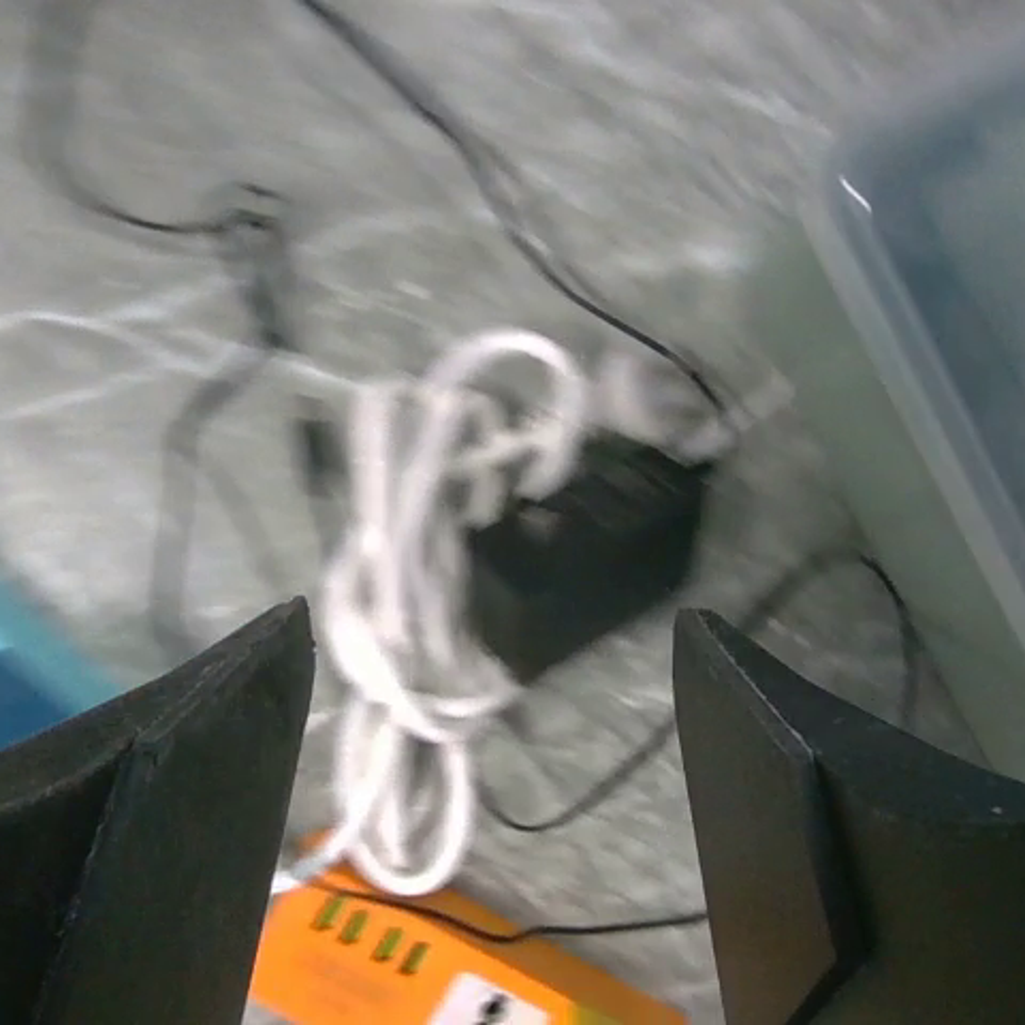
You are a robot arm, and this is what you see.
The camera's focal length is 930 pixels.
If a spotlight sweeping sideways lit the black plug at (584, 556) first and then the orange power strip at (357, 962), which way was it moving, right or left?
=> Left
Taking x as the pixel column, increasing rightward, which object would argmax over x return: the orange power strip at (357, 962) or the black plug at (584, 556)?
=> The black plug
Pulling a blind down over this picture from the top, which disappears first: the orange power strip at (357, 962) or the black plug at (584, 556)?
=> The black plug
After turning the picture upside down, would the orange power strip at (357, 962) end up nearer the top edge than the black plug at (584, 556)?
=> Yes
